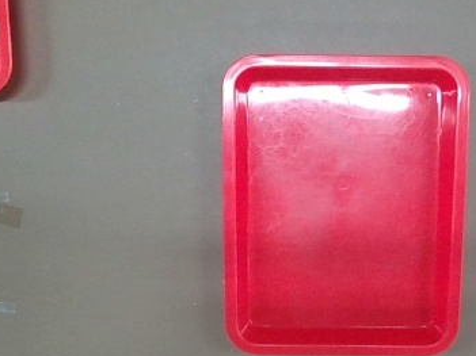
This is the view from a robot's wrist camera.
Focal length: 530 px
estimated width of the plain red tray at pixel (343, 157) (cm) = 26
